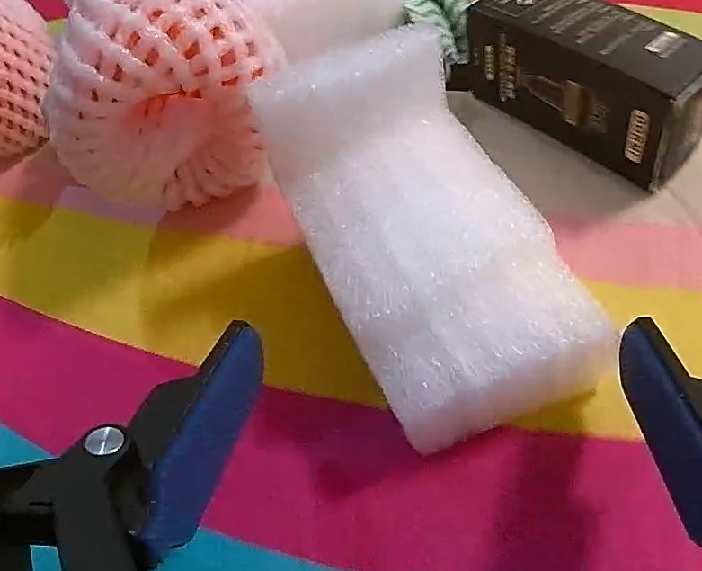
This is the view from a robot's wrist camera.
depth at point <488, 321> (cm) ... 10.6
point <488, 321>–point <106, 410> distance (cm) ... 11.9
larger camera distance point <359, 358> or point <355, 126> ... point <359, 358>
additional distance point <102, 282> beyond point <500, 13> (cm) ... 2.7
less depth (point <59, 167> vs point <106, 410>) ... point <106, 410>
